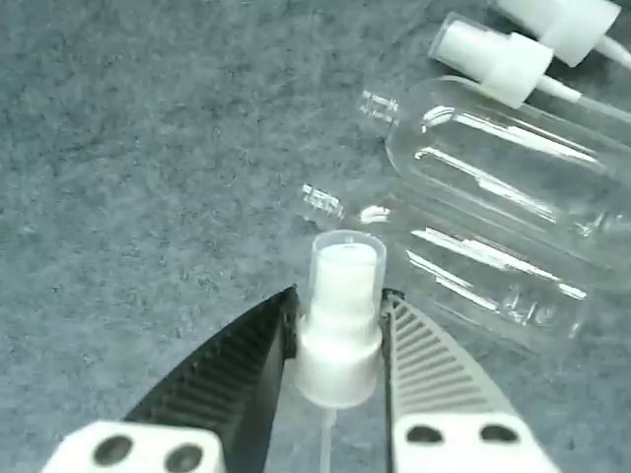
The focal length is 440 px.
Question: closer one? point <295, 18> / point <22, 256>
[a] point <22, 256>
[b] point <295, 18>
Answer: b

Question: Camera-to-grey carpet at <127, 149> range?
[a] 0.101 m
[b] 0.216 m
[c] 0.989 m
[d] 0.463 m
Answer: b

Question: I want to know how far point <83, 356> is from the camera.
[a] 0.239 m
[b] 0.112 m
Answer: a

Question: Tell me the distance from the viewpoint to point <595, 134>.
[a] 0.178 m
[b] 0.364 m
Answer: a

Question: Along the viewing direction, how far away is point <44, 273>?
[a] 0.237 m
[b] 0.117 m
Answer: a

